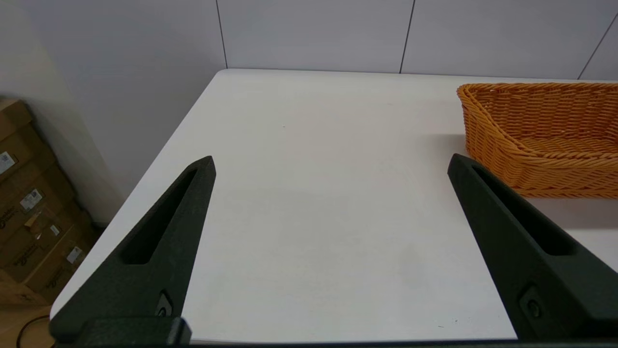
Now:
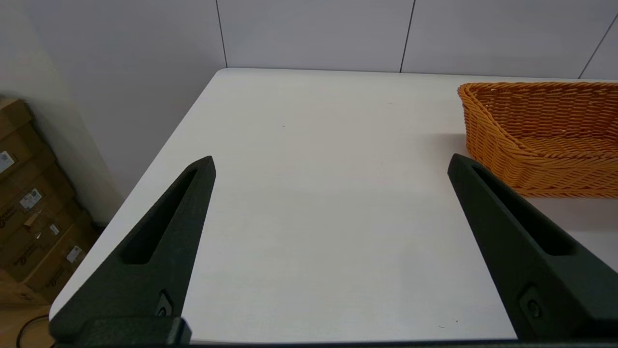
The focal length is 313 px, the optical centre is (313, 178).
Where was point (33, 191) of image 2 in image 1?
[33, 192]
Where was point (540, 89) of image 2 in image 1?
[539, 89]
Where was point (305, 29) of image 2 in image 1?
[305, 30]
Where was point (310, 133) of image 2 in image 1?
[310, 134]
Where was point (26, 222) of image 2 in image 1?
[26, 223]
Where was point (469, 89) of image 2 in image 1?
[468, 89]
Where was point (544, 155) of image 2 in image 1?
[543, 156]
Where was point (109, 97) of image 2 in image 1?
[110, 98]
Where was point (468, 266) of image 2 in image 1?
[468, 266]
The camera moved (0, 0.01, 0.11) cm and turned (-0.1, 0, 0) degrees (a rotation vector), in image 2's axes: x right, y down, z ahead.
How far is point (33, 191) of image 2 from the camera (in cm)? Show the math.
In image 1: (33, 192)
Lens distortion: small
Without the rotation = (33, 192) rotated by (0.1, 0, 0) degrees = (33, 191)
Shift in x = 33 − 33 = 0 px, too small to triangulate
Depth by eye ≈ 90.4 cm
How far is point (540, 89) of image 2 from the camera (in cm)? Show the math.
In image 1: (539, 89)
Lens distortion: small
Without the rotation = (539, 89) rotated by (0.1, 0, 0) degrees = (539, 88)
Shift in x = 539 − 540 = -1 px, too small to triangulate
Depth by eye ≈ 47.3 cm
